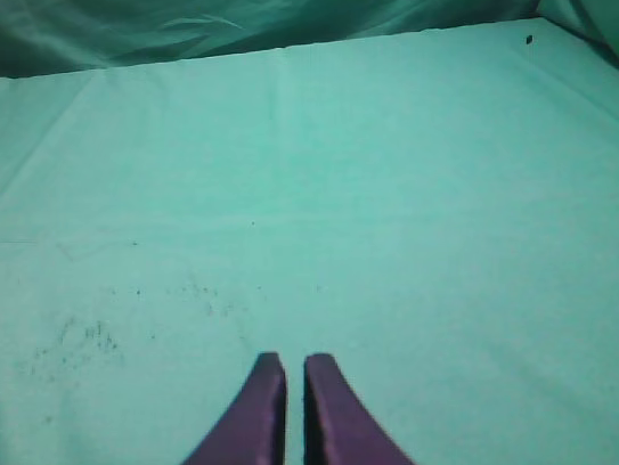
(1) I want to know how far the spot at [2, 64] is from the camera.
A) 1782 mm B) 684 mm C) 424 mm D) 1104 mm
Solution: B
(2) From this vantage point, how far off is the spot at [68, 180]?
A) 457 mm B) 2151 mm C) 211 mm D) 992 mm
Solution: A
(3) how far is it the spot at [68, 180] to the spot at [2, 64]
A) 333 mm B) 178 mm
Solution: A
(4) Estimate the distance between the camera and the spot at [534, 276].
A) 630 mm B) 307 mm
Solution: B
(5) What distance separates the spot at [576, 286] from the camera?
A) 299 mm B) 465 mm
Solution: A
